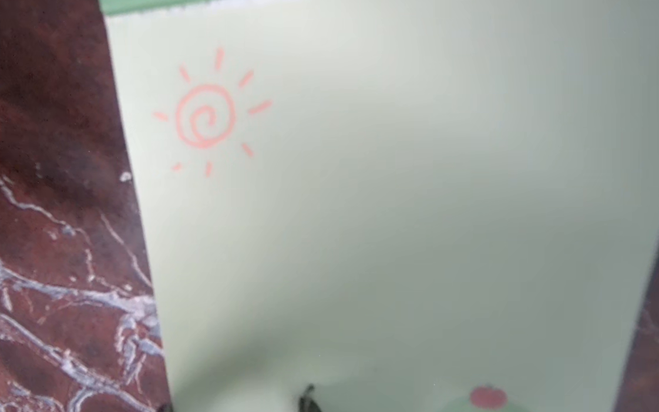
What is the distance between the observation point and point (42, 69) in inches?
3.08

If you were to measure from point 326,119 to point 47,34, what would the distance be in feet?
0.214

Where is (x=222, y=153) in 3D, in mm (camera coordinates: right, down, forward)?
(-20, -9, 71)

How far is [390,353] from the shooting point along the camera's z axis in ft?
0.292

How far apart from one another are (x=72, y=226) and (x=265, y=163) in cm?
6.0

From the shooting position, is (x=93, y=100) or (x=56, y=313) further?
(x=56, y=313)

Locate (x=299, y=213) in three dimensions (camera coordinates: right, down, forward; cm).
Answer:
(-0.6, 0.1, 7.7)

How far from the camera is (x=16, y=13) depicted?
74mm

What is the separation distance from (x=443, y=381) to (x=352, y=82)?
61 mm

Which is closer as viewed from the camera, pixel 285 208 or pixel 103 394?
pixel 285 208

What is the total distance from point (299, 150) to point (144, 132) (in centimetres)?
2.9

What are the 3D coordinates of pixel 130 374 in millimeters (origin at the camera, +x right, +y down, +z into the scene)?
(-60, 48, 111)

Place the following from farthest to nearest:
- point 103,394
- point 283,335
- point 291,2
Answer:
point 103,394
point 283,335
point 291,2

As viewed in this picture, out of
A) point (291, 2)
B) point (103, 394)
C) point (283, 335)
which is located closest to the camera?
point (291, 2)

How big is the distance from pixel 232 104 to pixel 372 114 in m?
0.024

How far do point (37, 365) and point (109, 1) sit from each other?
0.110 meters

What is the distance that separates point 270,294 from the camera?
3.28 inches

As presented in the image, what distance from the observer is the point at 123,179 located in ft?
0.291

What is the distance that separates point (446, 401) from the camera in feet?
0.304

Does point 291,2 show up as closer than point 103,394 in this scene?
Yes

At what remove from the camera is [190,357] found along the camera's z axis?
8.9cm

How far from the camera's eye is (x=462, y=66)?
0.070 meters

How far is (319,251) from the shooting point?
3.14 inches
